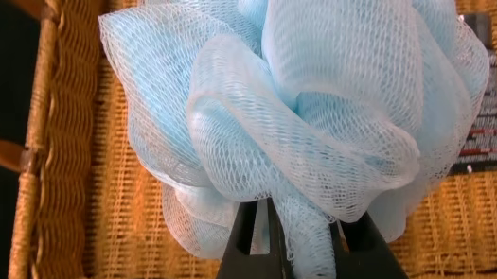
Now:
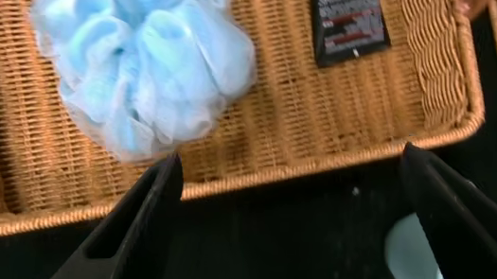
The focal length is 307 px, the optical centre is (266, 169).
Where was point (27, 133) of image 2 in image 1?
[120, 194]
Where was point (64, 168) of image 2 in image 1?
[148, 238]
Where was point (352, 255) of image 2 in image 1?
out of view
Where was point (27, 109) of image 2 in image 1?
[126, 169]
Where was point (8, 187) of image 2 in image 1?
[87, 247]
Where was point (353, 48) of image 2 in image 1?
[467, 163]
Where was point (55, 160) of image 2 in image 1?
[140, 227]
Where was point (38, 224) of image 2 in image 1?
out of view
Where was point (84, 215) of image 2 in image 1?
out of view
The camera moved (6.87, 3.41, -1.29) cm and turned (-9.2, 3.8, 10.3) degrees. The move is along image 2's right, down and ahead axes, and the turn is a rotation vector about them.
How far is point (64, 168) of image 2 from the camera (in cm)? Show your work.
Same point in image 1: (148, 238)
Lens distortion: small
With the camera's turn undone = (148, 238) rotated by (9.2, -3.8, -10.3) degrees = (138, 211)
Shift in x = 138 - 64 = 74 px
Pixels from centre = 138 - 266 = -128 px
Depth = (focal length * move right - pixels from centre * move ahead) / shift = (307 * 6.87 - (-128) * (-1.29)) / 74 = (2109.09 - 165.12) / 74 = 1943.97 / 74 = 26.3 cm
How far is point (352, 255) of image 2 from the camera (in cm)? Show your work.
Same point in image 1: out of view, so can't triangulate
Estimated depth ~ 28.3 cm
